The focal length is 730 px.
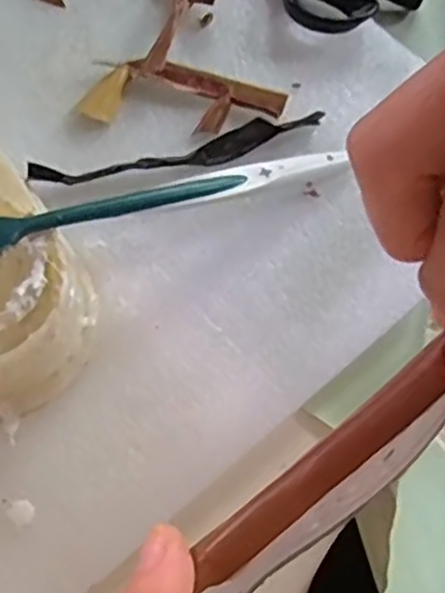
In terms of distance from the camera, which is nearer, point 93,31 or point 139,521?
point 139,521

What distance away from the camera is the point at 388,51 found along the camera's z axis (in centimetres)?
37.0

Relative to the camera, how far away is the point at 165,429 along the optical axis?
0.939ft

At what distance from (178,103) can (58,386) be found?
15.0 centimetres

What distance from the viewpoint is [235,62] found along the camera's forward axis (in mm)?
367

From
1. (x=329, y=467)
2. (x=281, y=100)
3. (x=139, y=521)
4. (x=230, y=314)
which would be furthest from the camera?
(x=281, y=100)

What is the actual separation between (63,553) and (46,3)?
271 millimetres

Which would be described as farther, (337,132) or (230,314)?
(337,132)

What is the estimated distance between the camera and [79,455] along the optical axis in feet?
0.919

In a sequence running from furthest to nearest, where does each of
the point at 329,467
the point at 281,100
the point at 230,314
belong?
1. the point at 281,100
2. the point at 230,314
3. the point at 329,467

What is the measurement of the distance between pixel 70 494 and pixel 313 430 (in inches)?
3.94

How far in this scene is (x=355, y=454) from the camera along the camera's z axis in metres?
0.165

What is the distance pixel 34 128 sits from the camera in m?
0.342

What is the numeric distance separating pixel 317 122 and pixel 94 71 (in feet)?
0.359

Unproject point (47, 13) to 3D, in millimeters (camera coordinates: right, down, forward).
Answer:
(-89, -142, 375)

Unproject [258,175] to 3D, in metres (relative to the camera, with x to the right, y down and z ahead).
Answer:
(0.015, -0.051, 0.313)

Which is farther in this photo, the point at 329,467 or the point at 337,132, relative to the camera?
the point at 337,132

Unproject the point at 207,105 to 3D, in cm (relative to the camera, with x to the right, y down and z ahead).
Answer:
(-0.7, -8.9, 34.8)

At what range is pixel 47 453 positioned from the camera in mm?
279

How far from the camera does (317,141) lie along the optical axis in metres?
0.347

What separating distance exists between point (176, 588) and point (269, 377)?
156mm

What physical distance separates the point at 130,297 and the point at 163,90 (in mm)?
107

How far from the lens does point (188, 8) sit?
0.372 m
